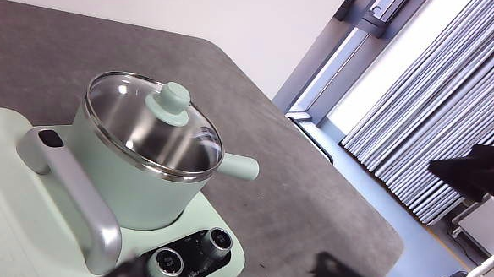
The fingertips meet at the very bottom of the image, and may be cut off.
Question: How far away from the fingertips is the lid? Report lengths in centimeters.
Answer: 28.8 cm.

